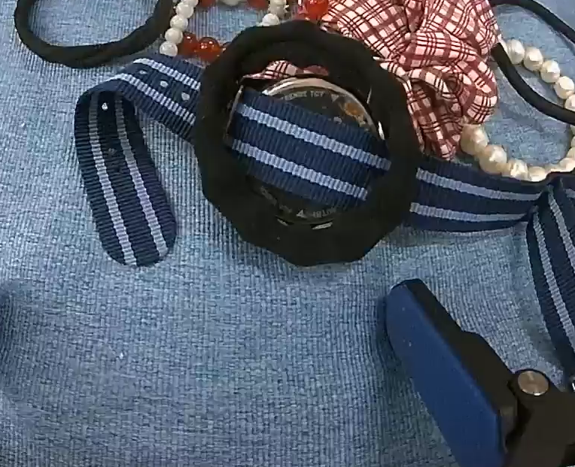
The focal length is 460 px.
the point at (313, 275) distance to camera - 11.3 centimeters
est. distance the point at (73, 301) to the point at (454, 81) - 11.0 centimeters
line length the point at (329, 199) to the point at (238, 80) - 3.6 centimeters
